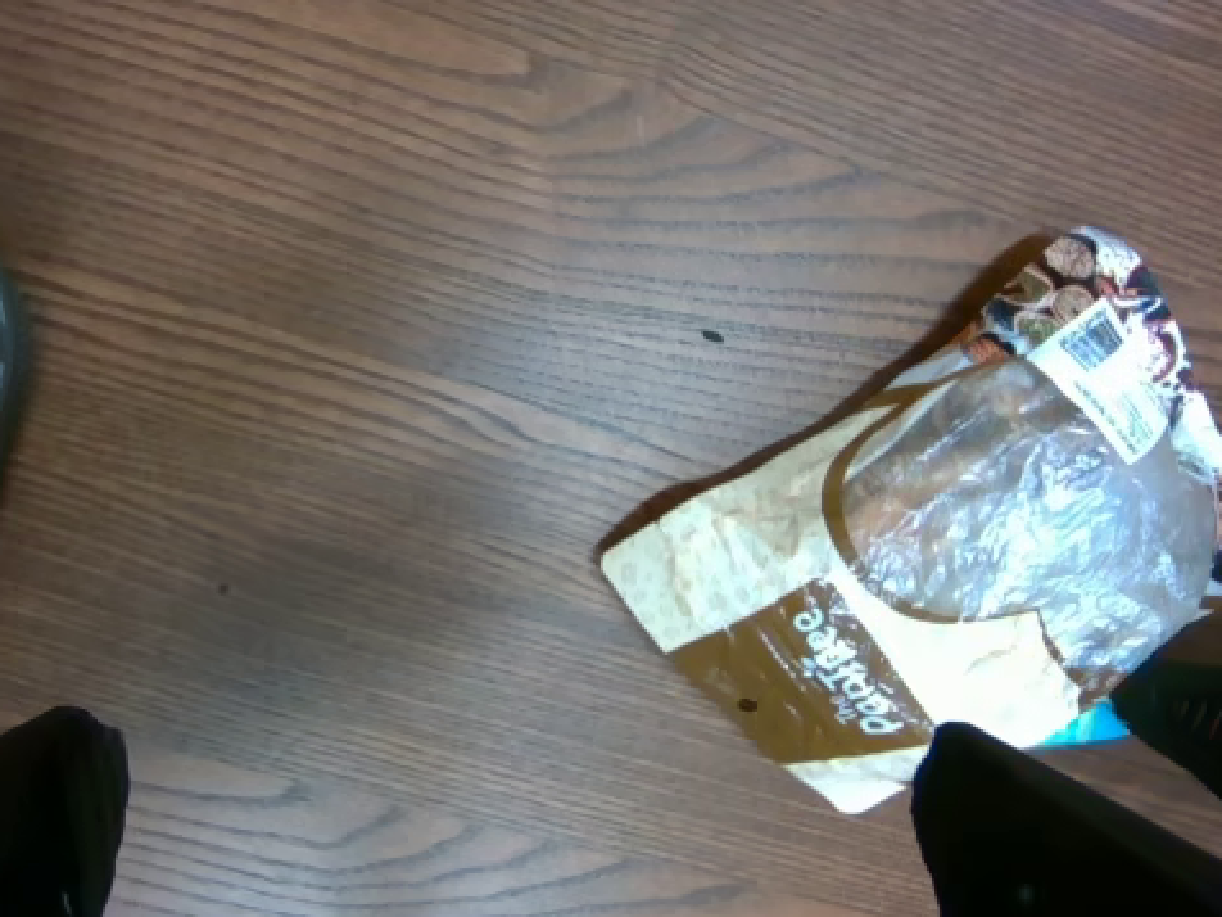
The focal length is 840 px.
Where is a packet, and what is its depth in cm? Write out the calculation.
Pixel: (953, 563)
Edge pixels: (735, 720), (1203, 395)
Span in the image = sqrt((1203 - 735)^2 + (720 - 395)^2) = 570 px
Actual span ≈ 20.3 cm
Depth = focal length * actual span / span in the image = 840 * 20.3 / 570 = 29.9 cm
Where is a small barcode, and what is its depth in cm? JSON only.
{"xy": [1089, 342], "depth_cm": 28.7}
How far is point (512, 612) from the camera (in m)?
0.317
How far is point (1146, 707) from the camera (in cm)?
30.4
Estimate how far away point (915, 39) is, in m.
0.315
